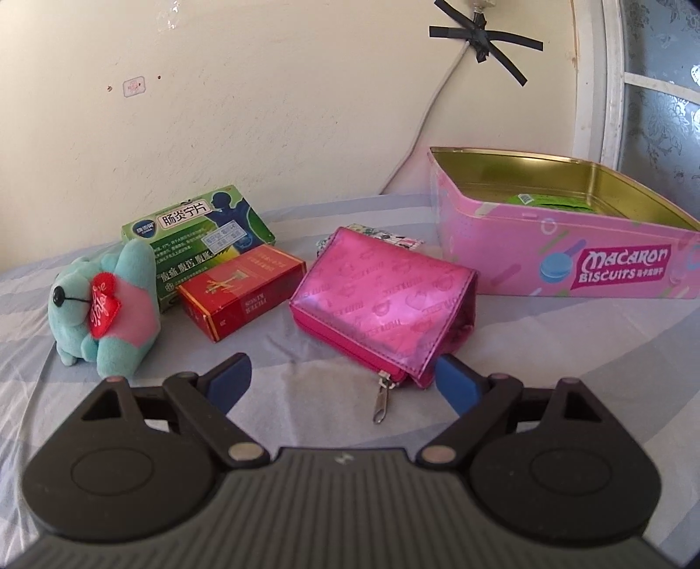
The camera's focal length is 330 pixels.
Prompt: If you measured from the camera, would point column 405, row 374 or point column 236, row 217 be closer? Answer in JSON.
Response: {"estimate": "point column 405, row 374"}

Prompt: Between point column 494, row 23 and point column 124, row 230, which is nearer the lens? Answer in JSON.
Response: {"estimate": "point column 124, row 230"}

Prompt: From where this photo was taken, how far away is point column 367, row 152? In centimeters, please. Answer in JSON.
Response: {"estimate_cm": 43.1}

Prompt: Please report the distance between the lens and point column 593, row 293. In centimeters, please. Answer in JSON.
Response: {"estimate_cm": 20.3}

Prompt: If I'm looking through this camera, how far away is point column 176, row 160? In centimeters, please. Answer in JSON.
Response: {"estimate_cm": 37.7}

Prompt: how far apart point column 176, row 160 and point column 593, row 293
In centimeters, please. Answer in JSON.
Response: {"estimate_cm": 49.5}

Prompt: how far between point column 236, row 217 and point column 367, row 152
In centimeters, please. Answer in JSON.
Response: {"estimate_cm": 23.6}

